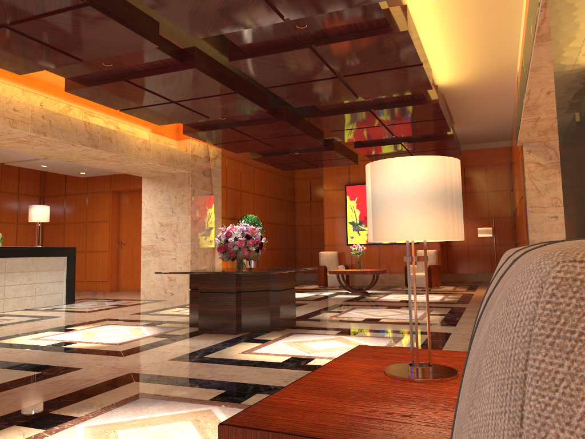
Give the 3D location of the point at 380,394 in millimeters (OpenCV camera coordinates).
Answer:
(263, 581, 1506)

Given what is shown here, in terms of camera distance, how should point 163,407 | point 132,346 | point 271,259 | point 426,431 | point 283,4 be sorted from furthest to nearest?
point 271,259, point 132,346, point 283,4, point 163,407, point 426,431

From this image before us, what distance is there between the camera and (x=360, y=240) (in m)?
14.3

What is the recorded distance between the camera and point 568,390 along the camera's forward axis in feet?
0.73

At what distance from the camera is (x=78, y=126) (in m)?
8.15

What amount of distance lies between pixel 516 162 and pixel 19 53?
30.4 ft

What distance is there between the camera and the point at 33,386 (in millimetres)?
3770

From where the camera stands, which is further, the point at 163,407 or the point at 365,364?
the point at 163,407

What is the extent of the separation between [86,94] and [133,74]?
3.51ft

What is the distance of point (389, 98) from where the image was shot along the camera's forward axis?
26.4ft

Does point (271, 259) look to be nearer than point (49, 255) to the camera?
No

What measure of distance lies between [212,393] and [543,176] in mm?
7045

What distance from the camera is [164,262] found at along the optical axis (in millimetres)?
11126

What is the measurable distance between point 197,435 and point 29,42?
4.72 meters

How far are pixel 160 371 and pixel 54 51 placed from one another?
384 cm

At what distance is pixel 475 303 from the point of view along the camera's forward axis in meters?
8.97

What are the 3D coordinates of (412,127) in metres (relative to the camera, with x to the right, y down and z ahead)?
(2.27, -1.36, 9.59)

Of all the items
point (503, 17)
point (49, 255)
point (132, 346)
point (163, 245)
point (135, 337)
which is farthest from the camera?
point (163, 245)

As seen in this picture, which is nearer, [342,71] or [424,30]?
[342,71]

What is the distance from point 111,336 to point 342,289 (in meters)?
7.70

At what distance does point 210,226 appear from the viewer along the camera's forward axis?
38.5 feet

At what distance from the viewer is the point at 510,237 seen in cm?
1486

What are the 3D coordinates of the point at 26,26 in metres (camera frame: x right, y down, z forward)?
(-2.69, -1.75, 5.13)
